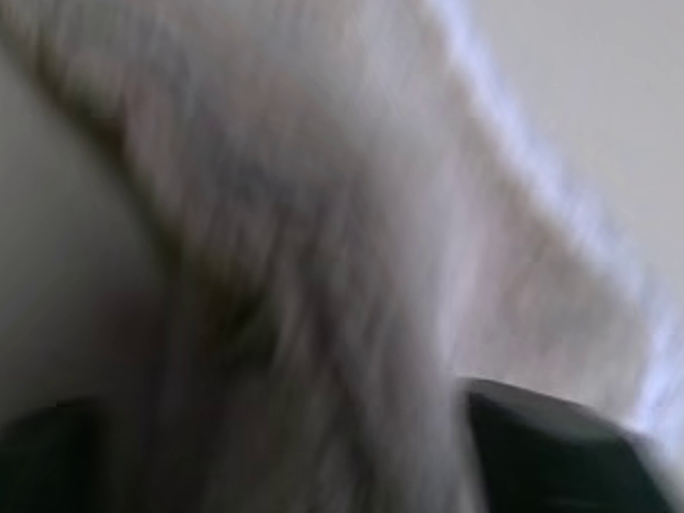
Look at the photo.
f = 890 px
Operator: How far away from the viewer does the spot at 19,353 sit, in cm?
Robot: 9.4 centimetres or so.
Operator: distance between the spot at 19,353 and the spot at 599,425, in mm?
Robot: It's about 60 millimetres.
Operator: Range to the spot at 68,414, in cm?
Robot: Depth: 8.6 centimetres.
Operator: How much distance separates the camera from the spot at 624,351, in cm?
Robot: About 14.5 centimetres.
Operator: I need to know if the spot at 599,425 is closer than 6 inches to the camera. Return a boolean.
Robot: True
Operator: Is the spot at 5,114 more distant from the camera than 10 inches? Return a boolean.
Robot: False
